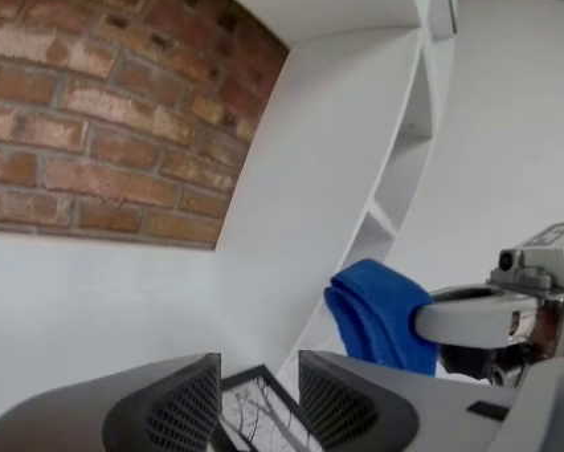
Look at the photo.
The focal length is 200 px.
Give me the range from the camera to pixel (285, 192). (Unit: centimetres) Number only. 27.9
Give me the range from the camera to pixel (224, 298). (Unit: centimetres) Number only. 32.4
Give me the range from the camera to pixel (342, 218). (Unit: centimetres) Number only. 22.3
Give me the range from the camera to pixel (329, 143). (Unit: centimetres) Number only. 24.8
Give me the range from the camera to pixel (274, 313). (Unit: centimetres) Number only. 25.3
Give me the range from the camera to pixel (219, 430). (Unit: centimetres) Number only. 12.0
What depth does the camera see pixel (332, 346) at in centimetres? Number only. 35.8
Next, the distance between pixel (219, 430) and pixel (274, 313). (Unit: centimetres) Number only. 15.5
